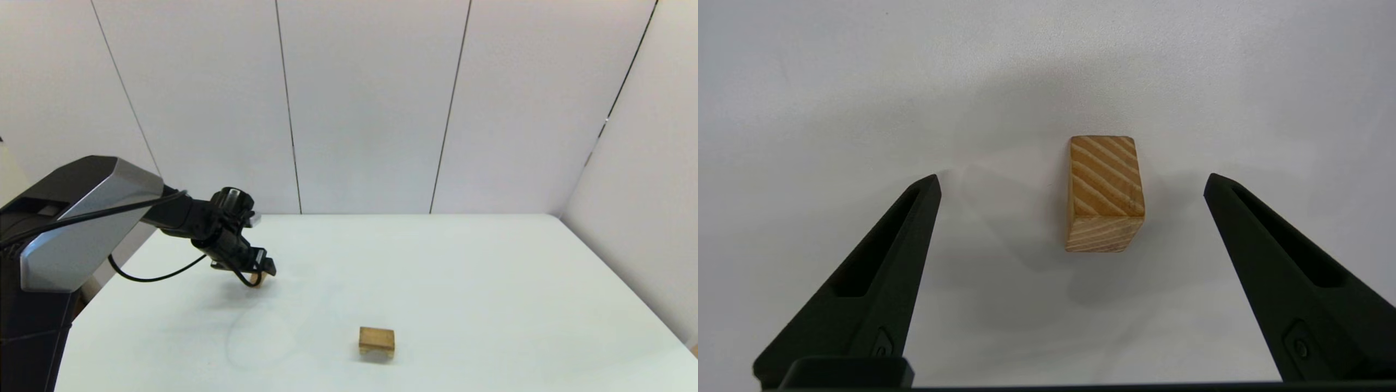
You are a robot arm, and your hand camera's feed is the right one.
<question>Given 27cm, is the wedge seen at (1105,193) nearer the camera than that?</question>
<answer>Yes.</answer>
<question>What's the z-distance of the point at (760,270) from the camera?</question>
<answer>Approx. 14.3cm.</answer>
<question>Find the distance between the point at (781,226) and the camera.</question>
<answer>Approx. 13.8cm.</answer>
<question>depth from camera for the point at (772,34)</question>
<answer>Approx. 12.0cm.</answer>
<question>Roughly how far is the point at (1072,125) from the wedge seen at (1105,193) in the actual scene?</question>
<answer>Approx. 3.1cm.</answer>
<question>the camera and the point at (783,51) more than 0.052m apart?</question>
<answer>Yes.</answer>
